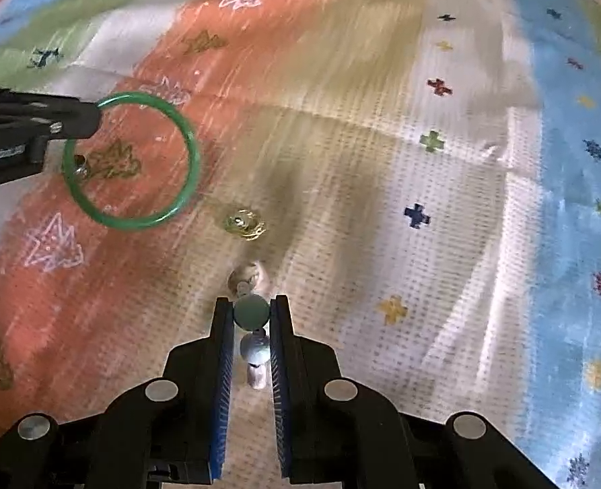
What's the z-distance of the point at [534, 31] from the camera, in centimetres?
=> 33.5 centimetres
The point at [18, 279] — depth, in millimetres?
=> 202 millimetres
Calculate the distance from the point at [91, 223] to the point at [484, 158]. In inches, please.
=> 10.0 inches
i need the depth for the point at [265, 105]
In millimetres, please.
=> 271 millimetres
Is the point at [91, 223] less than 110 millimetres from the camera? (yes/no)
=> no
